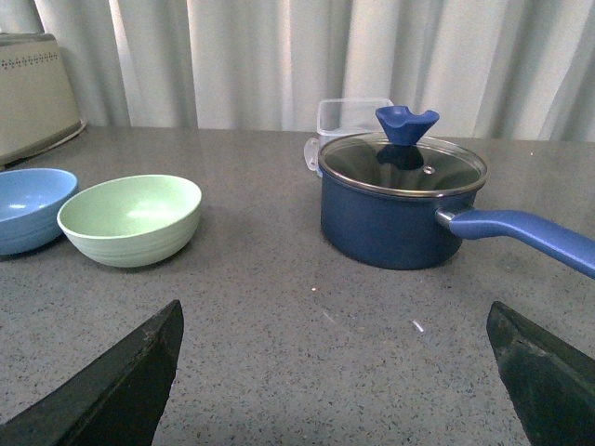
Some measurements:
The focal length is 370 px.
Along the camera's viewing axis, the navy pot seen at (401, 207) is 13 inches out.
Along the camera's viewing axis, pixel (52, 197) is 17 inches out.
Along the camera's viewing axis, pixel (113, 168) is 24 inches out.
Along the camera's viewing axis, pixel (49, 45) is 26 inches out.
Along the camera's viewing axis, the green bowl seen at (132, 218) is 17 inches out.
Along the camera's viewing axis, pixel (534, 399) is 3 inches out.
